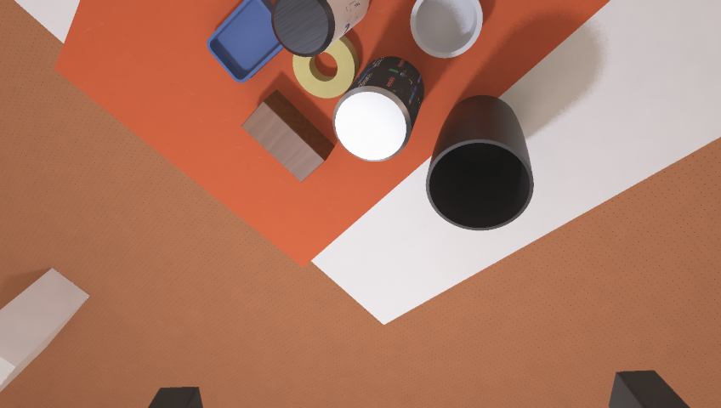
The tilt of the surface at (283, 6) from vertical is 89°.
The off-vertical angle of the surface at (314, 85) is 90°.
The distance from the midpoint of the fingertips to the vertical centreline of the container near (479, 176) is 104 mm.
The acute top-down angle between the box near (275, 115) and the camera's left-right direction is 44°.
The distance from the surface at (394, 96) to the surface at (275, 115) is 167 mm.
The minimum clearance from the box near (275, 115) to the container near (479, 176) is 129 mm.
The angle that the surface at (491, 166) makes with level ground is 84°.
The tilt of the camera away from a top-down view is 35°.
